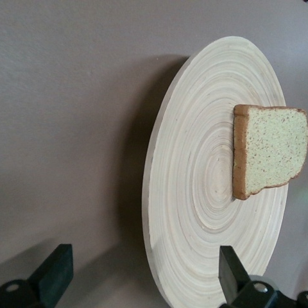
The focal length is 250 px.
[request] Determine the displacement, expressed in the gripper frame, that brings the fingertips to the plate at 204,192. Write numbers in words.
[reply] right: six centimetres; up: one centimetre; forward: eleven centimetres
